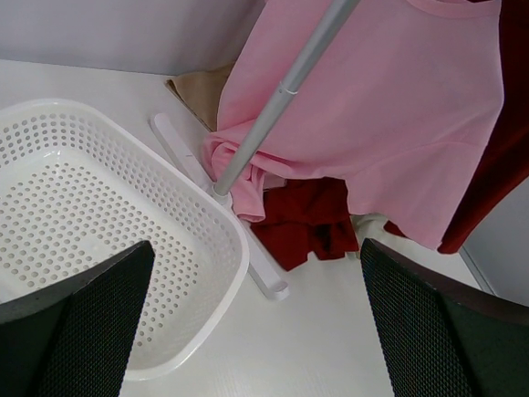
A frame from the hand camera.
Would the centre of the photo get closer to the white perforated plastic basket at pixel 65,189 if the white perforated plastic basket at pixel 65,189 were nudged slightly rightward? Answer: yes
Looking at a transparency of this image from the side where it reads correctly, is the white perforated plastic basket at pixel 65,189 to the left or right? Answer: left
